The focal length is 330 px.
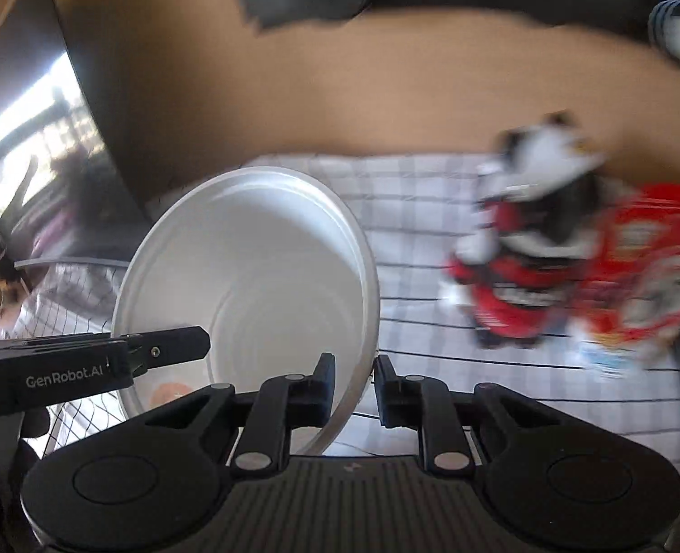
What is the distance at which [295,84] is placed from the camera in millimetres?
287

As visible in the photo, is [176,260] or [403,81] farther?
[403,81]

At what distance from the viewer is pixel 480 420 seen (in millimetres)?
75

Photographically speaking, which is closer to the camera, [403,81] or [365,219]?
[403,81]

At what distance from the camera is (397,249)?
1.216 feet

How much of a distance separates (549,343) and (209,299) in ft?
1.138

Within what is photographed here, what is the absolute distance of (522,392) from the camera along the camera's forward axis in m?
0.301

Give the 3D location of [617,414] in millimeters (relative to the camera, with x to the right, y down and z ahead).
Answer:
(298, 148, 249)

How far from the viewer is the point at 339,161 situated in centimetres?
33.4

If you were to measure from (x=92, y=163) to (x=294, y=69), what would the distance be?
0.241 metres

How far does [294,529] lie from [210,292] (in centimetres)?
14.3

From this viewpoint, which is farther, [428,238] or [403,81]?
[428,238]

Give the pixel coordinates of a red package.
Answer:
(654, 257)

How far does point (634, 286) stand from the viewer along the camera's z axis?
18.3 centimetres

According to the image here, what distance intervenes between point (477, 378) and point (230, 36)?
429mm

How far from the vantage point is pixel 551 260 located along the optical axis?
8.20 inches

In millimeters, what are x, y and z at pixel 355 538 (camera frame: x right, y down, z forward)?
(2, 37, 38)

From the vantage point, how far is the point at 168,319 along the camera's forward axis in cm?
15.8
